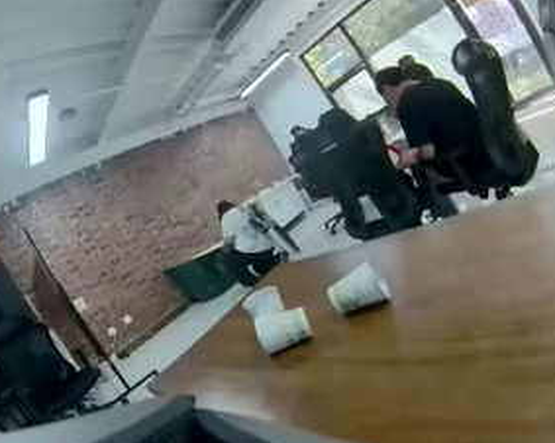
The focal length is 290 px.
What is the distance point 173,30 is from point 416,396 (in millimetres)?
3726

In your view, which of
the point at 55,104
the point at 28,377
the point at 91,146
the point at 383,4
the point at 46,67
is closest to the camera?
the point at 28,377

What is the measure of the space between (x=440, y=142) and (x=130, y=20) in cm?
273.3

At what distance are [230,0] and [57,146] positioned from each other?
290.4cm

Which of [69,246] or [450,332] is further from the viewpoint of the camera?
[69,246]

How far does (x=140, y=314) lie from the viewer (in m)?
3.424

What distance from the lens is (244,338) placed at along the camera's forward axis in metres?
0.660

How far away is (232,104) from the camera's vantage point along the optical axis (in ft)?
18.478

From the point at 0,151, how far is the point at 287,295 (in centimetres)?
365.2

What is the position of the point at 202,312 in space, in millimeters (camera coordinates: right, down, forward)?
(-865, 1106, 3384)

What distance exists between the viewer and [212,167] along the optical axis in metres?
4.943

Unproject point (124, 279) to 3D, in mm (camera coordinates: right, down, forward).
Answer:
(-1946, 749, 3410)

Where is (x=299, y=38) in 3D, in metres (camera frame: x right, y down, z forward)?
(0.499, -3.115, 4.813)

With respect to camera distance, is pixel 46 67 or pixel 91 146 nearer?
pixel 46 67

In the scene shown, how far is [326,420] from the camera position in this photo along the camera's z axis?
34.3 cm

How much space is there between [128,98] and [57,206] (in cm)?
173.6

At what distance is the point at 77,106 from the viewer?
9.416 feet

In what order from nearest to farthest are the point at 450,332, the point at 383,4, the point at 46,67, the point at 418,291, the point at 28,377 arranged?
the point at 450,332 → the point at 418,291 → the point at 28,377 → the point at 46,67 → the point at 383,4

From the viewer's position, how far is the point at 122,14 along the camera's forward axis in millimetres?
2147

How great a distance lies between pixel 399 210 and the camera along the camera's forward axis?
5.475 feet

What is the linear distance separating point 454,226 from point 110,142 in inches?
172.78

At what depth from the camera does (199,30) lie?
3235mm

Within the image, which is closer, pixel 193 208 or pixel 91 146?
pixel 91 146
